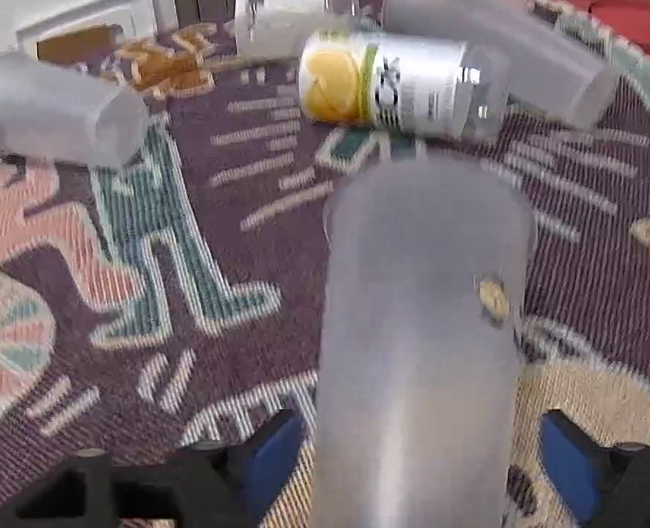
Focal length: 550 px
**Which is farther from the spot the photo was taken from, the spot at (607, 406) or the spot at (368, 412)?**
The spot at (607, 406)

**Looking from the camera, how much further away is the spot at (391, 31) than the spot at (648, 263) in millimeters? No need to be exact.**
164 millimetres

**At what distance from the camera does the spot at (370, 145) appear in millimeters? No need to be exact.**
346 millimetres

